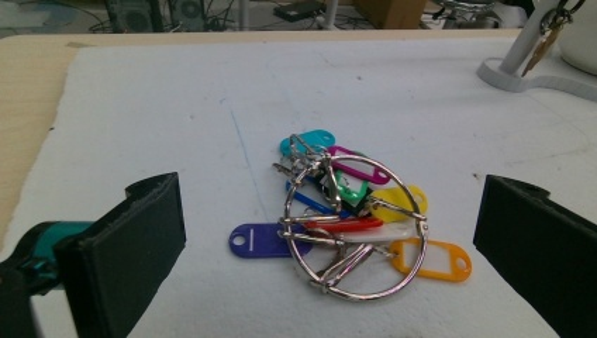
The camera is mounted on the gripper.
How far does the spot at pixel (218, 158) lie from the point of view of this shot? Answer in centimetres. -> Roughly 22.2 centimetres from the viewpoint.
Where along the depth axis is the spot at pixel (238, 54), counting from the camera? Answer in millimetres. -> Approximately 338 millimetres.
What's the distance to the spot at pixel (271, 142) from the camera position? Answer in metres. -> The spot at pixel (271, 142) sits about 0.241 metres away.
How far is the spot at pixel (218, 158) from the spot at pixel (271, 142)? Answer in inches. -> ~1.7 inches
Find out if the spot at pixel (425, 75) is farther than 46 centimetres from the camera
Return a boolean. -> false
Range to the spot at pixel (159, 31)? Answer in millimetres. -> 1377 millimetres from the camera.
